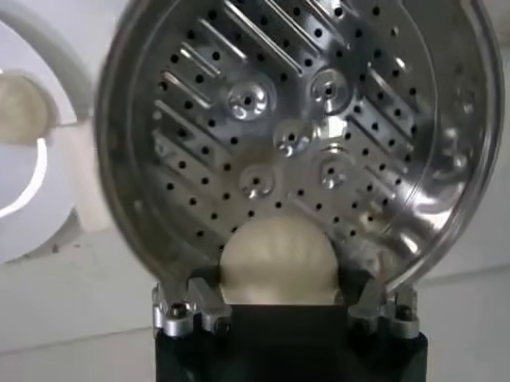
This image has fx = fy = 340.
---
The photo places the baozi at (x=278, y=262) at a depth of 8.8 inches.
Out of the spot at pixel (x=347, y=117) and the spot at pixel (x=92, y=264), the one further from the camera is the spot at pixel (x=92, y=264).
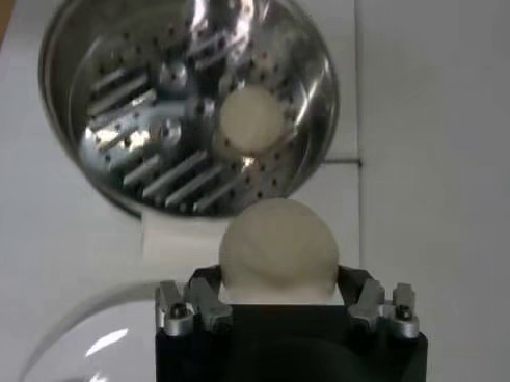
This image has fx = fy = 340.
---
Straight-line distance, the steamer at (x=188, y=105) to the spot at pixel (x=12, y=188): 11.4 inches.
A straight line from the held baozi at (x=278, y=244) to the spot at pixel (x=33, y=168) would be 17.4 inches long.
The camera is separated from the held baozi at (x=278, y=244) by 8.5 inches.
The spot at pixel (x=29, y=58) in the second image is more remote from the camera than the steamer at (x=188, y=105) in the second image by 4.8 inches.
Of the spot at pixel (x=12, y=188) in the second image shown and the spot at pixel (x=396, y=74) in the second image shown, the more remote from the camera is the spot at pixel (x=396, y=74) in the second image shown.
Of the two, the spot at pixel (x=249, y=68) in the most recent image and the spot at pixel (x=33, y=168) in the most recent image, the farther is the spot at pixel (x=33, y=168) in the most recent image.
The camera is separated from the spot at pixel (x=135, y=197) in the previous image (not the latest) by 10.6 inches.
